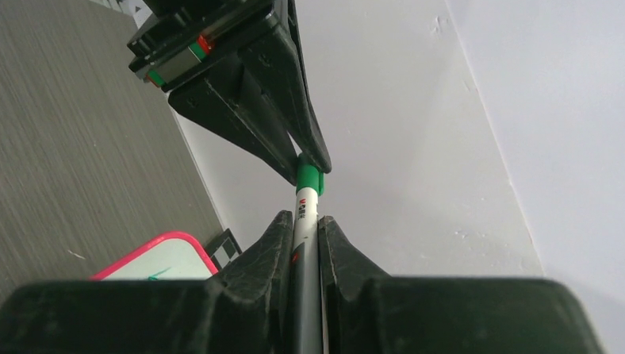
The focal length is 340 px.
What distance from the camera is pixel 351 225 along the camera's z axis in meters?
0.71

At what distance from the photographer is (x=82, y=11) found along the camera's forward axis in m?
0.61

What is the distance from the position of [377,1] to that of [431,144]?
0.28 meters

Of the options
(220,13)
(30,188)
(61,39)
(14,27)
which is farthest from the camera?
(61,39)

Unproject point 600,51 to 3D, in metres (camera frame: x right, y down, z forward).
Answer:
(0.482, -0.210, 0.566)

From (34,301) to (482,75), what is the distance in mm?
698

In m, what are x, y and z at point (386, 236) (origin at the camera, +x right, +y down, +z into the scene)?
(0.151, 0.121, 0.696)

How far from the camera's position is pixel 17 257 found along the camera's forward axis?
0.38 meters

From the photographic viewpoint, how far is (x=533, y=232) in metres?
0.63

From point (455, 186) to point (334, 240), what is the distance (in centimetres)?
60.8

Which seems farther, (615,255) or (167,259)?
(615,255)

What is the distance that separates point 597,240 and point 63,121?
0.90m

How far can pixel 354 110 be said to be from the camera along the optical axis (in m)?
0.67

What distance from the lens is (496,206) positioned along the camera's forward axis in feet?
2.10

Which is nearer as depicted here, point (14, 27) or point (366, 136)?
point (14, 27)

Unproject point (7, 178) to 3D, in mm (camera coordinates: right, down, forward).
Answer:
(-359, 1, 399)

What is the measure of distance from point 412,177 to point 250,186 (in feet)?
1.10

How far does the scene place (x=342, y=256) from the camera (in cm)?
9.2

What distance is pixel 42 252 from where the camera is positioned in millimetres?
404

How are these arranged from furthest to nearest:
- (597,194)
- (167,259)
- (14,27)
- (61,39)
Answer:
(597,194) → (61,39) → (14,27) → (167,259)

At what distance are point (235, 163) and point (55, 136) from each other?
331 mm

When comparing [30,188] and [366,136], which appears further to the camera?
[366,136]

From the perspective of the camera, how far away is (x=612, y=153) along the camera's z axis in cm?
58.3
